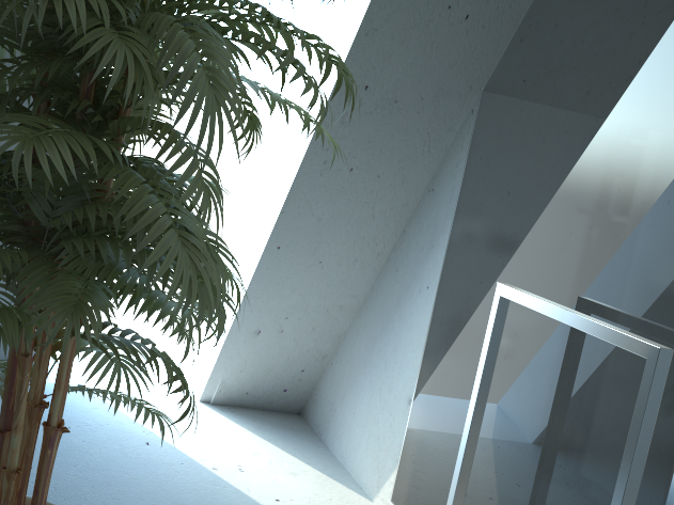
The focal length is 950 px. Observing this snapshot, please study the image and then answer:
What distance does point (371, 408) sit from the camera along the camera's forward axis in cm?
328

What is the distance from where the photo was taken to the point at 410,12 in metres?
2.66

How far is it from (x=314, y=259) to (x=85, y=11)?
193 cm

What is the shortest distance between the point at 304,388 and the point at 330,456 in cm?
41

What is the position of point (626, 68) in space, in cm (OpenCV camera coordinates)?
(66, -42, 221)

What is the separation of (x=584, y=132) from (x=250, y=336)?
5.48 feet

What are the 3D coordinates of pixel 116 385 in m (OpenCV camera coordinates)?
(-0.52, 0.32, 2.23)

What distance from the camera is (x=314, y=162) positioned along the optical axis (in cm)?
301

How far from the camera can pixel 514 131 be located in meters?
2.66

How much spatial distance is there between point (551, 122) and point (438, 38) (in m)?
0.46

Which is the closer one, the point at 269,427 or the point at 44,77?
the point at 44,77

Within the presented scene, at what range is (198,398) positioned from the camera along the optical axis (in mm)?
3851

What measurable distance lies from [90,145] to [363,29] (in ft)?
4.64

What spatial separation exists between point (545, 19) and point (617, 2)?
1.08ft

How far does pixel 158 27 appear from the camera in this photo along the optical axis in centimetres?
141

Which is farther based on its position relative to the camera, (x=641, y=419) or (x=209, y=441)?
(x=209, y=441)

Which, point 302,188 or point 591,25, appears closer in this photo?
point 591,25

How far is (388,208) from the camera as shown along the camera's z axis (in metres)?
3.19

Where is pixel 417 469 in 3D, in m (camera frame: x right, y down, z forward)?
(0.24, 0.65, 2.87)

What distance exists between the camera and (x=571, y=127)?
238 centimetres

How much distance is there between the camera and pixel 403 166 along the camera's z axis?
3066 mm

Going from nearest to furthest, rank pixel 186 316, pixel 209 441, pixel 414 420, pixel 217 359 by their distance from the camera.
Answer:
pixel 186 316, pixel 414 420, pixel 209 441, pixel 217 359

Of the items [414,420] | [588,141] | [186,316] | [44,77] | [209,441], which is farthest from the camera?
[209,441]
